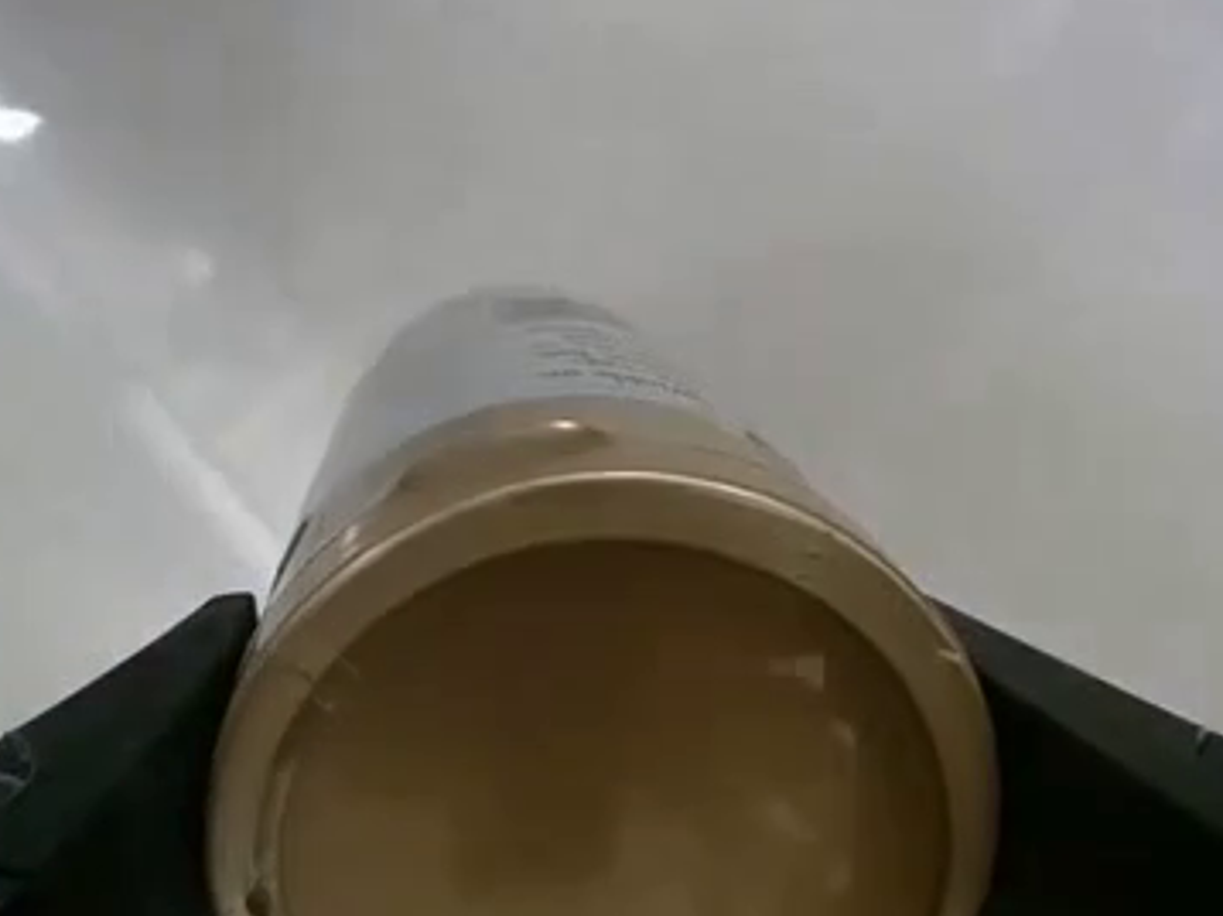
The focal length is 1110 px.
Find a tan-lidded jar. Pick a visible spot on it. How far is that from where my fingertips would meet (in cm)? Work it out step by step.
Where the fingertips would meet: pixel (598, 659), depth ≈ 10.9 cm
Tan-lidded jar: pixel (606, 808), depth ≈ 8.4 cm
Ahead = object depth − fingertip depth = 8.4 − 10.9 = -2.5 cm
Right of the fingertips ≈ -0.2 cm
Down from the fingertips ≈ 0.7 cm
Distance = √(ahead² + right² + down²) = √((-2.5)² + (-0.2)² + 0.7²) = 2.6 cm
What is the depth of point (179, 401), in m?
0.33
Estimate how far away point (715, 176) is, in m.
0.31
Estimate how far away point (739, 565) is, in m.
0.08
